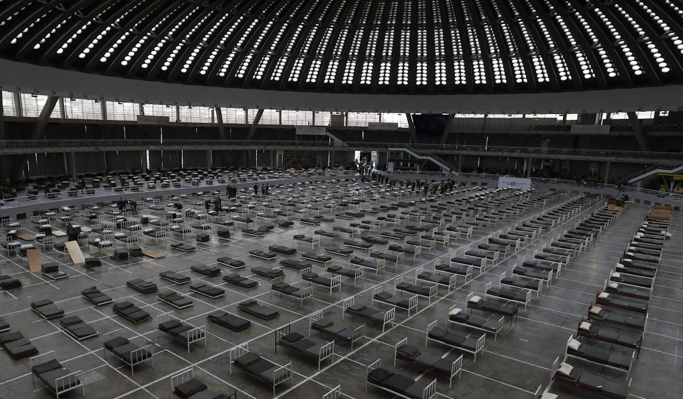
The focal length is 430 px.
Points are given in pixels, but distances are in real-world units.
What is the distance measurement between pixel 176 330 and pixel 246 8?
37734 millimetres

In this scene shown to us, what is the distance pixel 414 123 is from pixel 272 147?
24542 millimetres

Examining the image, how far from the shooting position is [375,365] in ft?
40.0

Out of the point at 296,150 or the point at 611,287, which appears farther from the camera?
the point at 296,150

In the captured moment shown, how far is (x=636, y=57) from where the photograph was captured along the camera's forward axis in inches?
1885

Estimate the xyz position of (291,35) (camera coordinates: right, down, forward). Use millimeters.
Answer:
(-6202, -20354, 53485)

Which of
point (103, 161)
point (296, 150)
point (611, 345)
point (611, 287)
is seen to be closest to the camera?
point (611, 345)

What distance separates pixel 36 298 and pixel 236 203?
20847 millimetres

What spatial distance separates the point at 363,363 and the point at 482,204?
3000 cm

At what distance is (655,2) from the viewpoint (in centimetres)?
3772

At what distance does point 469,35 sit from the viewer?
177ft

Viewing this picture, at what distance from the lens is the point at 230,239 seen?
2572 centimetres

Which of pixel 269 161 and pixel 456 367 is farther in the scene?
pixel 269 161

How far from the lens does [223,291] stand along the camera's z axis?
17.1m

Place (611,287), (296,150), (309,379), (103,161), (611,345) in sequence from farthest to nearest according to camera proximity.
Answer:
1. (296,150)
2. (103,161)
3. (611,287)
4. (611,345)
5. (309,379)

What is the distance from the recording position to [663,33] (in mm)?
41583

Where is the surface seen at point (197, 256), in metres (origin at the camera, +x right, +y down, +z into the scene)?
(-7.29, 2.88, 22.03)

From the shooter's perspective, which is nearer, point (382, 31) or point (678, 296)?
point (678, 296)

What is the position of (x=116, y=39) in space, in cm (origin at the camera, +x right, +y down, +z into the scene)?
(-2317, -1647, 4432)

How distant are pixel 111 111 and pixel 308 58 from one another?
2691cm

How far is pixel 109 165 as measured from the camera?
57.0 m

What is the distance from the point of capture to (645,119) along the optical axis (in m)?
59.3

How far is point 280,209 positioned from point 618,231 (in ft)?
82.1
